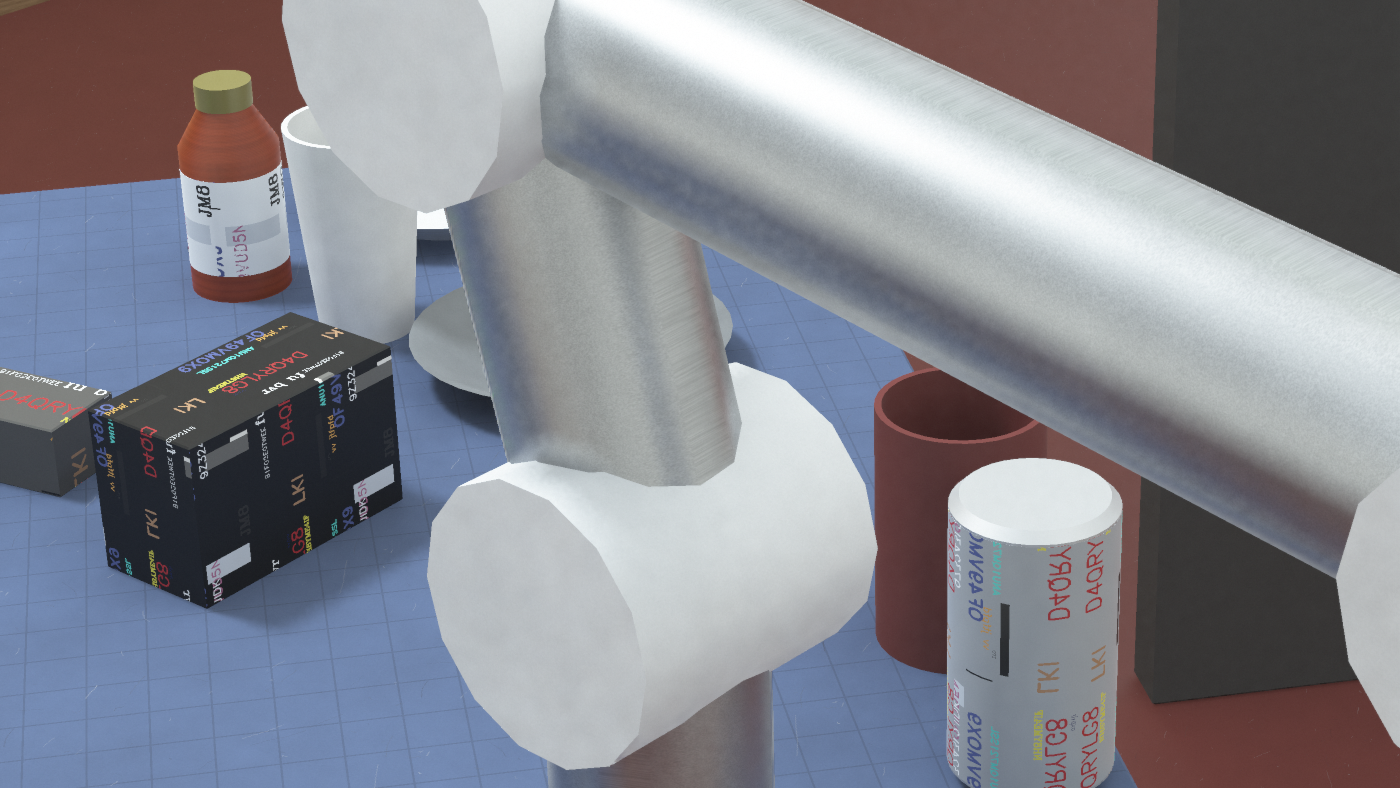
**Question:** From where this photo was taken, how far away is the box seen at [246, 457] (feet)? Just the number.
**Answer:** 4.6

**Question:** Using depth, how far is the box seen at [246, 457] from the bottle seen at [233, 194] (feet)? Just the number.
**Answer:** 1.0

**Question:** What is the depth value of the can seen at [1033, 625] (feet)? Just the number.
**Answer:** 3.9

**Question:** Estimate depth: the cup seen at [351, 239]. I need it in feet. Just the number.
**Answer:** 5.2

**Question:** More than 2.8 ft between the camera and the surface at [912, 381]? Yes or no?
**Answer:** yes

